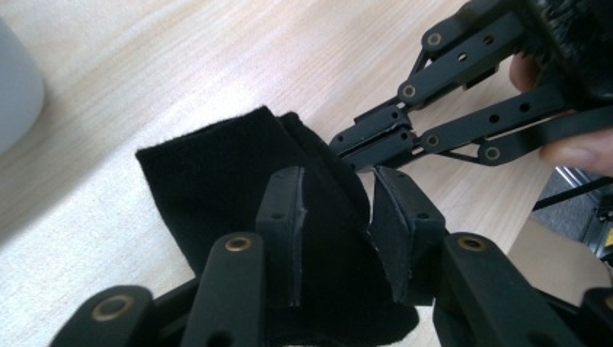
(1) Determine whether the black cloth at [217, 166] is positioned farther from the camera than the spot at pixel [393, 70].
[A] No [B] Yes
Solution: A
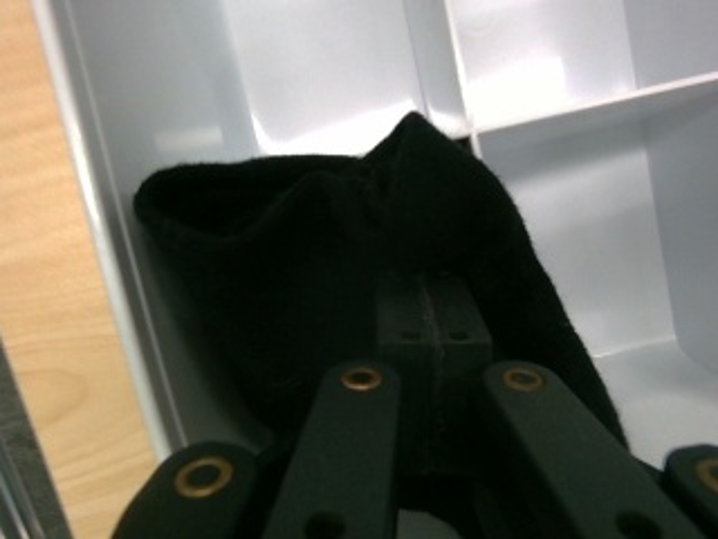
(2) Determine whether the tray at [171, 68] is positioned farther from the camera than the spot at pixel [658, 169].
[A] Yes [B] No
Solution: B
